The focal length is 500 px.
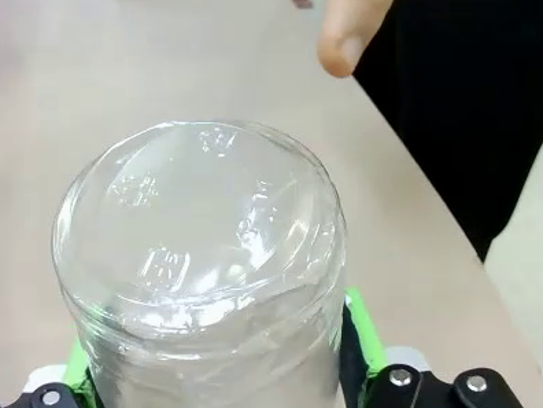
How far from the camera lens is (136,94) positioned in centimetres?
31.5

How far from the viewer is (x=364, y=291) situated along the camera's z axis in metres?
0.211

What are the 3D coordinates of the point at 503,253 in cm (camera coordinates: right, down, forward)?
(64.8, 13.9, 129.2)

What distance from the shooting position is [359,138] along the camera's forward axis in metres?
0.277

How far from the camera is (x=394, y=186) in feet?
0.823

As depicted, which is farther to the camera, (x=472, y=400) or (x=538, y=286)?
(x=538, y=286)

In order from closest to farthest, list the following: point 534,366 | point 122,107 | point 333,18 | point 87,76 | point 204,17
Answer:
point 333,18 → point 534,366 → point 122,107 → point 87,76 → point 204,17

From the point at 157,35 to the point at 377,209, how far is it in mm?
232

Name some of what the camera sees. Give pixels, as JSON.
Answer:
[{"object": "clear plastic cup", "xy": [200, 285]}]

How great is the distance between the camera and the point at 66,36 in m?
0.381

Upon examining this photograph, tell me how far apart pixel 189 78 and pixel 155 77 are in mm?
25

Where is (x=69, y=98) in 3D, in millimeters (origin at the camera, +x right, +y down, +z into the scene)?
(-137, -72, 317)

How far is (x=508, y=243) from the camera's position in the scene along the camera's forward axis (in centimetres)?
131.3

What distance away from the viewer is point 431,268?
217mm

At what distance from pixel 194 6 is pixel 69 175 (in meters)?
0.209

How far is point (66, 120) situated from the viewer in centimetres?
30.0

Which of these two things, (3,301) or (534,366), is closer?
(534,366)

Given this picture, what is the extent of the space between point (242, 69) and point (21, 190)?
16.3 centimetres
